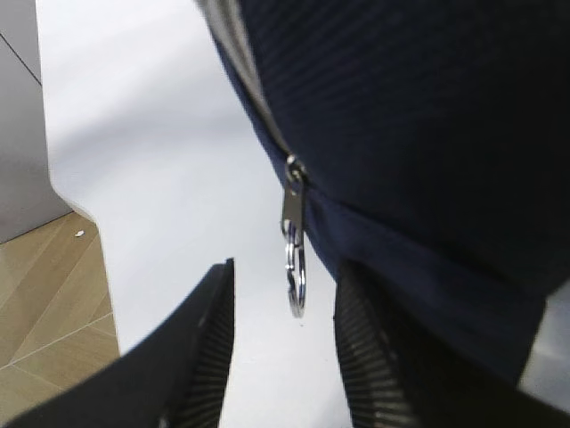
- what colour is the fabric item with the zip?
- dark navy blue
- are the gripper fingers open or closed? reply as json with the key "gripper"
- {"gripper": "open"}
- Along the camera's optical axis, how much farther is the wooden floor seen at [53, 331] than pixel [128, 31] (cm)? A rough figure will do.
- roughly 69cm
- What distance is pixel [189, 82] from the camera at (cm)? A rough figure will do.
- roughly 31cm
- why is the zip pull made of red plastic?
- it isn't red, it's a shiny silvery metal-looking pull
